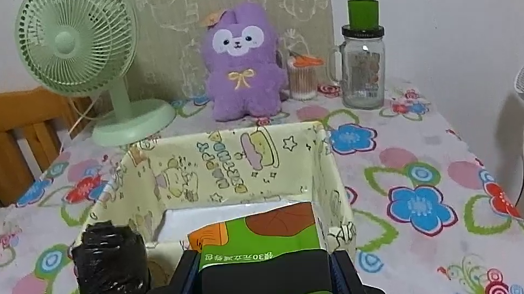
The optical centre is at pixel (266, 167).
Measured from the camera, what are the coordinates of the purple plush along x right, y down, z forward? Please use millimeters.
-44, -212, 537
